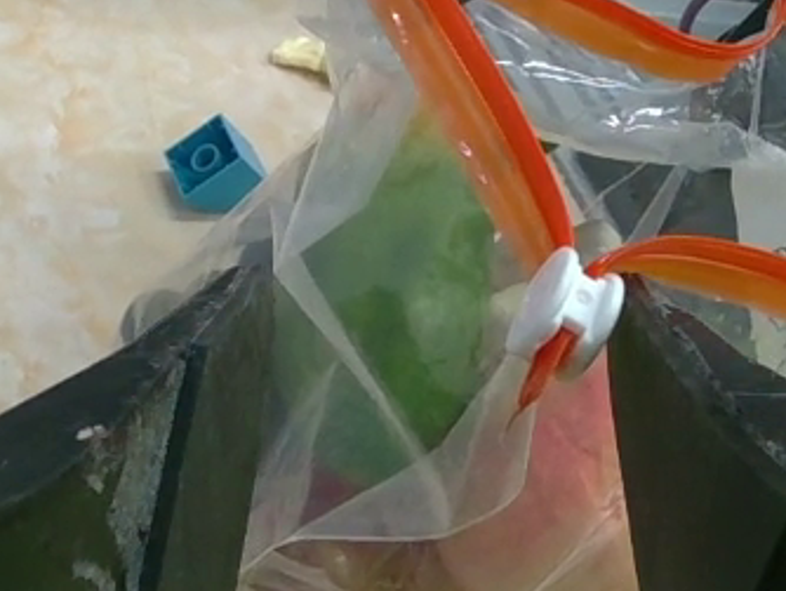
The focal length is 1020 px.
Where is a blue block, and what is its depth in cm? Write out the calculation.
Position in the image: (217, 165)
Endpoints: (179, 191), (248, 146)
Size in the image = sqrt((248 - 179)^2 + (191 - 146)^2) = 82 px
True size ≈ 3.7 cm
Distance from the camera = focal length * true size / size in the image = 1020 * 3.7 / 82 = 46.0 cm
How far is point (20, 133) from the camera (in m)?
0.452
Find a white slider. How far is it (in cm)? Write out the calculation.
Position in the image: (570, 297)
Endpoints: (526, 295), (608, 336)
Size in the image = sqrt((608 - 526)^2 + (336 - 295)^2) = 92 px
True size ≈ 1.2 cm
Distance from the camera = focal length * true size / size in the image = 1020 * 1.2 / 92 = 13.3 cm
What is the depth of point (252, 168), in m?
0.447
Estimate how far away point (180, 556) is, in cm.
9.9
